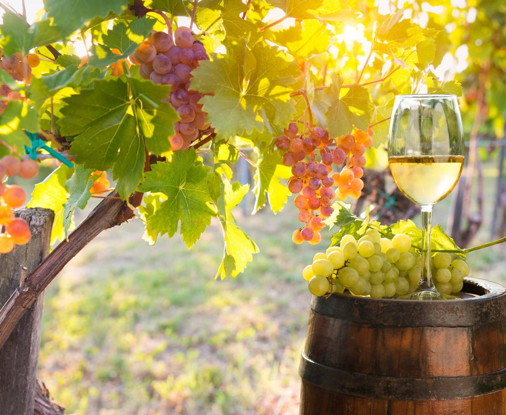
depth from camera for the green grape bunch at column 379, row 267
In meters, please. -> Approximately 0.907 meters.
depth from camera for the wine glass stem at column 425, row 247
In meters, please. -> Approximately 0.921 meters.
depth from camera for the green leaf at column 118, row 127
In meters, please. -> Approximately 0.749 meters.
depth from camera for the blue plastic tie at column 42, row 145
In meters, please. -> Approximately 0.750 meters.
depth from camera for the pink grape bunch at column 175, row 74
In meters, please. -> Approximately 0.750 meters.
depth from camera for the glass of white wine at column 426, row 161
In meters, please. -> Approximately 0.903 meters.
